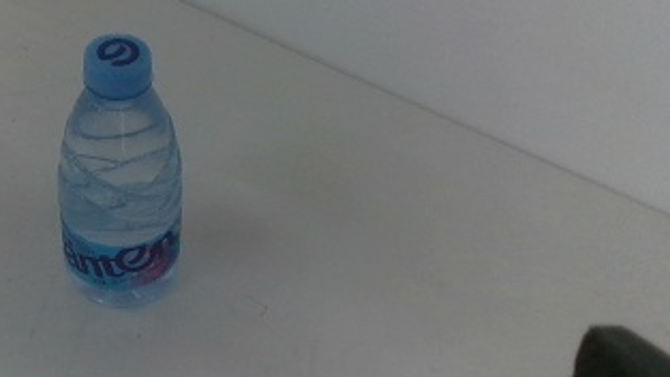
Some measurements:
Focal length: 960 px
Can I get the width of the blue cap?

about 3.0 cm

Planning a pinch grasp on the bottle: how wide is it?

about 6.2 cm

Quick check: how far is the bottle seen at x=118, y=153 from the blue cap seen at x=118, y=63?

about 4.7 cm

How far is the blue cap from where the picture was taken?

about 44.1 cm

